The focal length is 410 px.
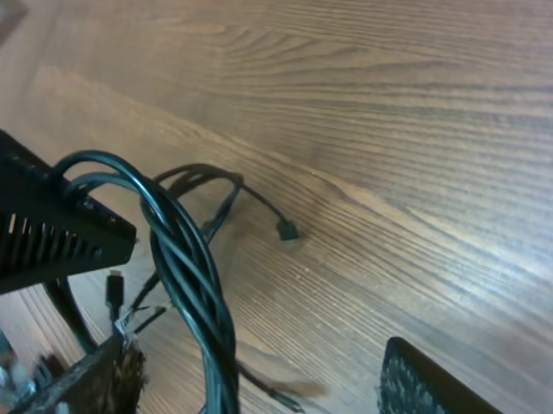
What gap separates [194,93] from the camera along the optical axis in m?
0.491

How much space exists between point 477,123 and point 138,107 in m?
0.426

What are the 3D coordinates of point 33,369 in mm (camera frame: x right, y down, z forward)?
(-348, 233, 566)

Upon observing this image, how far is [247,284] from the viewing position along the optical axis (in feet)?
1.286

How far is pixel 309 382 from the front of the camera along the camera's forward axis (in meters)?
0.337

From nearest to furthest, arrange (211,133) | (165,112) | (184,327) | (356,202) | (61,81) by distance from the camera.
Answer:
(356,202) < (184,327) < (211,133) < (165,112) < (61,81)

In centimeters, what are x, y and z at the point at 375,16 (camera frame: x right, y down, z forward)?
(9.1, -17.5, 37.2)

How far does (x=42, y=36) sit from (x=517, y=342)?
889 millimetres

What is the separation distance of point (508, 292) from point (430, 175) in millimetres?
100

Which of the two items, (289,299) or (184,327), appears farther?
(184,327)

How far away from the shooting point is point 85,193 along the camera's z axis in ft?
0.593

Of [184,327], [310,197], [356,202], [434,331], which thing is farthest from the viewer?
[184,327]

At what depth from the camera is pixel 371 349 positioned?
0.315 meters

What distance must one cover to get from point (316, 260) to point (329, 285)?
0.081ft

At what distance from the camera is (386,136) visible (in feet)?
1.122

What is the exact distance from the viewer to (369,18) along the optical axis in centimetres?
37.5

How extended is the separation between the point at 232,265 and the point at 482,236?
22.7 centimetres

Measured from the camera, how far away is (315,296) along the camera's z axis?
35.0cm

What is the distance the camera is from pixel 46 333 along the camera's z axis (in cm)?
56.8

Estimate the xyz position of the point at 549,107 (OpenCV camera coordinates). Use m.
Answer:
(0.188, -0.069, 0.280)

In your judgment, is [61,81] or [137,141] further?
[61,81]

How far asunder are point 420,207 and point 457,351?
0.107 m

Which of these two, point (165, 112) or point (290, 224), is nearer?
point (290, 224)
